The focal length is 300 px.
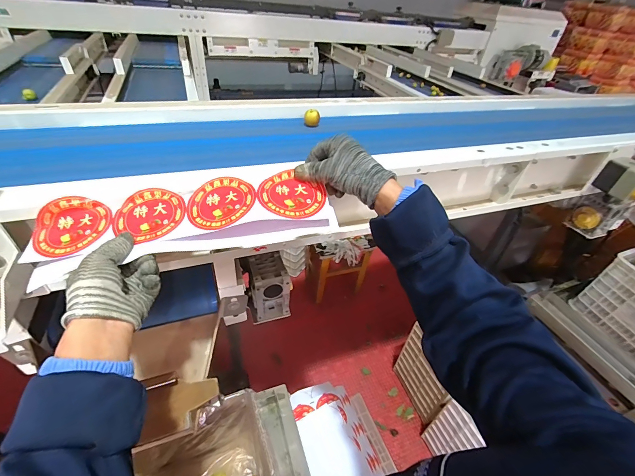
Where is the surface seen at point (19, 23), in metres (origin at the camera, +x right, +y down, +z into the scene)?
(-1.833, -1.317, 1.863)

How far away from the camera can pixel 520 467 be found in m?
0.22

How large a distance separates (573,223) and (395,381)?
1124 millimetres

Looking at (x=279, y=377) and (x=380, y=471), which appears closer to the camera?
(x=380, y=471)

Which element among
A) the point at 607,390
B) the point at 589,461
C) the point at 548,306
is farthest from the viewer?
the point at 548,306

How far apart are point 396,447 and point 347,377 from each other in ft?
1.20

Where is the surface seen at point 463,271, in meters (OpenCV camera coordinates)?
(0.168, 0.038, 0.349)

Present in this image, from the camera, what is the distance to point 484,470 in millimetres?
243

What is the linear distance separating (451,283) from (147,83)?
6.593ft

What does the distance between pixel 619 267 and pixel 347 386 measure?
4.072 feet

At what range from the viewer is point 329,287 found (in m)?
2.06

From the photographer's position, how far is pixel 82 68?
5.257 ft

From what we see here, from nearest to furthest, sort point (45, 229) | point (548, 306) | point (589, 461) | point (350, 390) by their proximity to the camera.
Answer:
point (589, 461) < point (45, 229) < point (548, 306) < point (350, 390)

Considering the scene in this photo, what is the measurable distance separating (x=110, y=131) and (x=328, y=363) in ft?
4.78

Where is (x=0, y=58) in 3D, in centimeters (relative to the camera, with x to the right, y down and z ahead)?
(-146.4, -83.0, 139.9)

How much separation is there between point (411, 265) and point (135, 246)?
33.0 cm

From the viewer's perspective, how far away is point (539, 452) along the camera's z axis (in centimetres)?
21.9

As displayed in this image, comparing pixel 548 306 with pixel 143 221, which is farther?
pixel 548 306

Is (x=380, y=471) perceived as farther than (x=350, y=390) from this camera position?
No

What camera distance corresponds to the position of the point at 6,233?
1.215 ft

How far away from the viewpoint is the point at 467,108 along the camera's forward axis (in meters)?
0.90

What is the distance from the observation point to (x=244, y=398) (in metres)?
0.61

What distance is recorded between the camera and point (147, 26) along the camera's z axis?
2.17m
